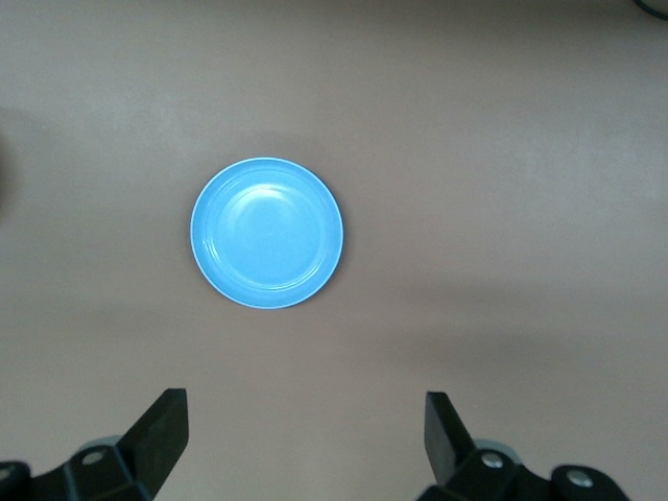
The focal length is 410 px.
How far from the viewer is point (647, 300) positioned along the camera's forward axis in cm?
56.8

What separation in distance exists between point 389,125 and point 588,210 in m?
0.297

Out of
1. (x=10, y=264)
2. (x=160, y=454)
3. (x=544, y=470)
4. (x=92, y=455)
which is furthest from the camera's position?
(x=544, y=470)

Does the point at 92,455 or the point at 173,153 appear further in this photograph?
the point at 173,153

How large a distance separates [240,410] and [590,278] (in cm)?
53.3

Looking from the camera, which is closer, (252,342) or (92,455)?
(92,455)

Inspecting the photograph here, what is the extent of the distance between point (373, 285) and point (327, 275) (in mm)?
69

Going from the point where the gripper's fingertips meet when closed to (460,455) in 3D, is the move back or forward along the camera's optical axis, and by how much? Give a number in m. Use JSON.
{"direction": "back", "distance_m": 0.052}

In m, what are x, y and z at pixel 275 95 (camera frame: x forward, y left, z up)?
(0.526, 0.080, 0.205)

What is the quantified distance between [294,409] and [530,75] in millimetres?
561

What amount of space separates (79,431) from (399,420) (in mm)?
468

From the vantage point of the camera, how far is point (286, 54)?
0.520 m

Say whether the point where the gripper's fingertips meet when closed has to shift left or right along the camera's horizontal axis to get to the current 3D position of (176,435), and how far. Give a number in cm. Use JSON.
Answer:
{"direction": "left", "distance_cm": 4.5}

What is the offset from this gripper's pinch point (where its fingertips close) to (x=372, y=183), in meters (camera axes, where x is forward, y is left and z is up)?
(0.379, -0.058, 0.152)

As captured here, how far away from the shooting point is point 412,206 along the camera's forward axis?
1.797ft

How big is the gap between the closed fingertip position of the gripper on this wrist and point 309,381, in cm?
43.4

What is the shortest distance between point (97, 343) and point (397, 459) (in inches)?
18.32

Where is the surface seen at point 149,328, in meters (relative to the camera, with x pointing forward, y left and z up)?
(0.566, 0.263, -0.107)

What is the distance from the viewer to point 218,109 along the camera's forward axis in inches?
20.77

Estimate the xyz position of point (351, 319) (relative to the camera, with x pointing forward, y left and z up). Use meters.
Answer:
(0.567, -0.020, -0.095)

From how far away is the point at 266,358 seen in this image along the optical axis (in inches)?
22.57

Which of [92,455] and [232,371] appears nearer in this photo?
[92,455]

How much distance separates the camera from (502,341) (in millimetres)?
574

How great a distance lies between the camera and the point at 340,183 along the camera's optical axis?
54.2 cm

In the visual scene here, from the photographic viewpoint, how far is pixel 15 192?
539 millimetres

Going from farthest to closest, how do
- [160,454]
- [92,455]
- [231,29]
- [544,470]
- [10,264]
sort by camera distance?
[544,470]
[10,264]
[231,29]
[160,454]
[92,455]

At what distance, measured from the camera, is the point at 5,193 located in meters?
0.539
